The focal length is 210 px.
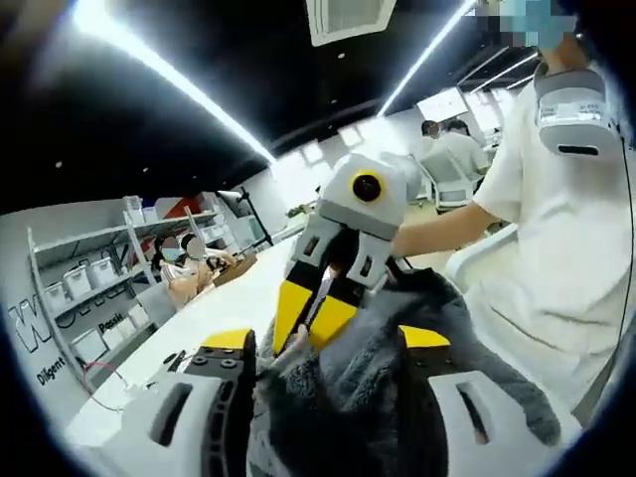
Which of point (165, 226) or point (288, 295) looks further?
point (165, 226)

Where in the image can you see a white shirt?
[556, 249]

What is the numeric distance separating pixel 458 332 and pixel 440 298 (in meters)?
0.07

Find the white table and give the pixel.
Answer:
[219,309]

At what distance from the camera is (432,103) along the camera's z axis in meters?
2.00

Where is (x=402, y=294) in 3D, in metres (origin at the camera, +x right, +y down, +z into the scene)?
(0.122, 0.084, 0.299)

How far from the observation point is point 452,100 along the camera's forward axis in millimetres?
1824

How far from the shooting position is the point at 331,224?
0.19 metres

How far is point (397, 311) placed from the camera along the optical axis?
0.878 ft

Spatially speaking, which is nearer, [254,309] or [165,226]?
[254,309]

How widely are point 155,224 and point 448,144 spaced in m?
3.53

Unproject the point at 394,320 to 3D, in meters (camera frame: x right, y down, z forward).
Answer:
(0.094, 0.107, 0.253)

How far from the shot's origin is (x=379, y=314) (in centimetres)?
28.7

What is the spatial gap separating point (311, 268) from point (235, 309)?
633 millimetres

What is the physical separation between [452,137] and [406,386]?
6.191 ft

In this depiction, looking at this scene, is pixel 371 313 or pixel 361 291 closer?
pixel 361 291

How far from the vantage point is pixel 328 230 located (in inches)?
7.11

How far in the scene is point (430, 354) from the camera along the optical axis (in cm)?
7.3

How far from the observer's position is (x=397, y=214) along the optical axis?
168 millimetres

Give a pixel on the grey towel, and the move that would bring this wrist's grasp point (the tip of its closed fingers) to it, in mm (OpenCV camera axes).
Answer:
[362, 368], offset (46, 91, 73)
